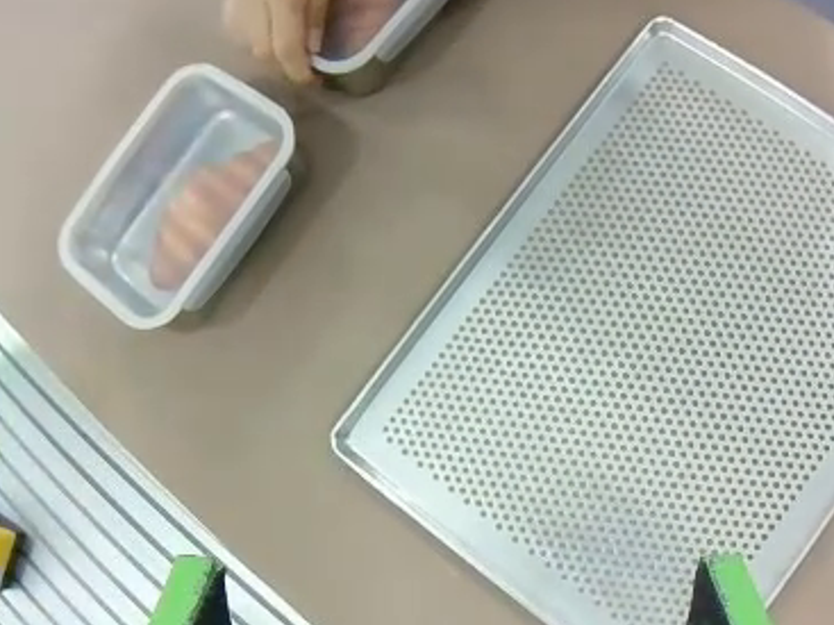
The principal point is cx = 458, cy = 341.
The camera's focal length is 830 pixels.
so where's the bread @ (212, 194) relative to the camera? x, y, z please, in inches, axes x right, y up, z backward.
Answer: -7.2, 4.3, -23.2
